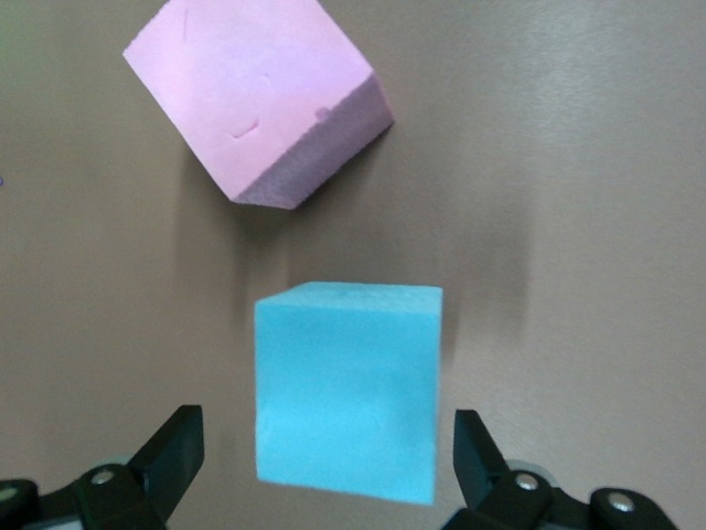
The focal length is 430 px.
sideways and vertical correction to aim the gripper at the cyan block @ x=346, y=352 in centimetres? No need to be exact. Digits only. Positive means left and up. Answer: (-1, 4)
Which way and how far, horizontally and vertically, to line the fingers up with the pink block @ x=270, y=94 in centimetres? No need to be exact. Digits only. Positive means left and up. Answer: (1, 12)
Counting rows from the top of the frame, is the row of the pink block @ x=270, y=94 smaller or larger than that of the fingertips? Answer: smaller
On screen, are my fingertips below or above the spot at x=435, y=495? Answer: above
